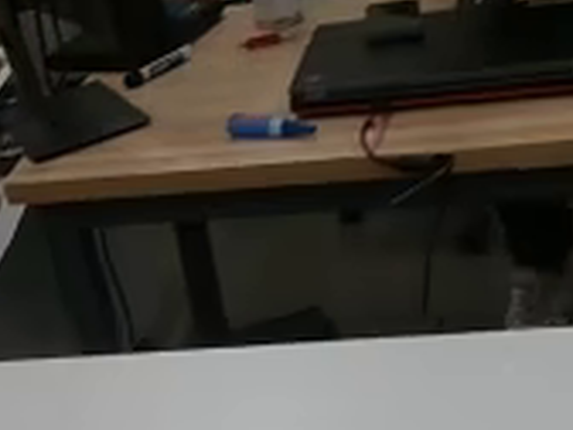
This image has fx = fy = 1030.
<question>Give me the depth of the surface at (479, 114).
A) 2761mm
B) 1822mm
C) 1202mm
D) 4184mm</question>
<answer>C</answer>
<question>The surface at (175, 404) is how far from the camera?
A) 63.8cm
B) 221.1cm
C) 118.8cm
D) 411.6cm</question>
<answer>A</answer>
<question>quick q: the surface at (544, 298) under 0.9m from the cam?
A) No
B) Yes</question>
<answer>A</answer>
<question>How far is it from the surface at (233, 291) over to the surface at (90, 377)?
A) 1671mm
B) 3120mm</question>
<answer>A</answer>
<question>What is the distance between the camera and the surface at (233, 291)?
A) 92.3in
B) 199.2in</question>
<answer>A</answer>
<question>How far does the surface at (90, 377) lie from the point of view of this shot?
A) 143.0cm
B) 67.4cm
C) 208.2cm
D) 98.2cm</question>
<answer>B</answer>
